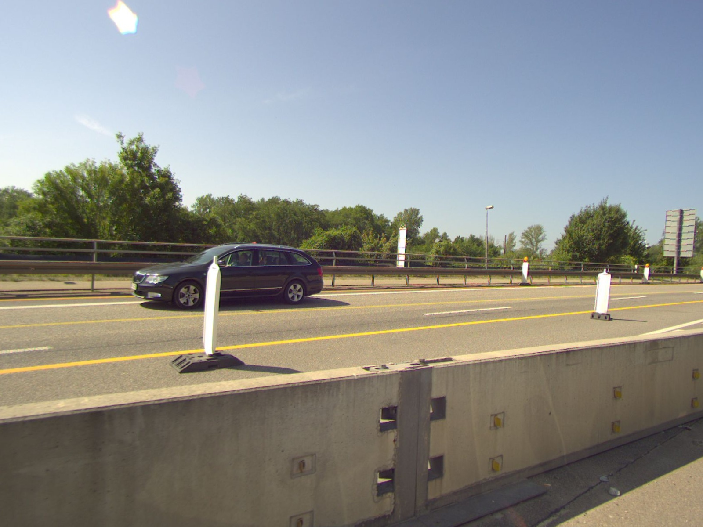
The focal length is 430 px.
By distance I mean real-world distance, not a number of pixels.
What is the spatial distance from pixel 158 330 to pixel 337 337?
302 centimetres

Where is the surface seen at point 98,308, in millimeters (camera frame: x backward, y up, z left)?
(-8805, -913, 5253)

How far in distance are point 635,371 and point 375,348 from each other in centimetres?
359

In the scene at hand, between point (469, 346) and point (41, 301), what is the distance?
9257mm

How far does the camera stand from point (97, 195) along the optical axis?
15.5 meters

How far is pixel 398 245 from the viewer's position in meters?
24.1

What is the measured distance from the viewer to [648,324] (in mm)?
10994

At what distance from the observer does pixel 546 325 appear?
9.99 metres

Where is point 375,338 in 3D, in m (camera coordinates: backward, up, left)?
(-7.57, -1.27, -0.42)

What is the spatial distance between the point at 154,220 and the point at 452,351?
13.8 m

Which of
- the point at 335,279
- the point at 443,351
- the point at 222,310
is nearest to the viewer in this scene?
the point at 443,351

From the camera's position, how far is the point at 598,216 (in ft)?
132

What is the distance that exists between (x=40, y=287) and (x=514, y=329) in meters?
11.8

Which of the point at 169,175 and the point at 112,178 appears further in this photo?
the point at 169,175

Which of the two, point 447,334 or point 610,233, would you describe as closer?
point 447,334

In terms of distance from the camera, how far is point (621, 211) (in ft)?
132

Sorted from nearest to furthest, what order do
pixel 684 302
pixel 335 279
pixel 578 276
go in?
pixel 335 279 < pixel 684 302 < pixel 578 276

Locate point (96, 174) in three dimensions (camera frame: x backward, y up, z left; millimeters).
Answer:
(-15034, 3016, 9015)

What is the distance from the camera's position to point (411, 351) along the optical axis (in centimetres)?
668

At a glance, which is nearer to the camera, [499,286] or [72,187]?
[72,187]

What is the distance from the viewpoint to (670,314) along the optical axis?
1323 centimetres

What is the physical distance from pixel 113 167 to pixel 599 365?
1761cm

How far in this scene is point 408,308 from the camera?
1158 cm
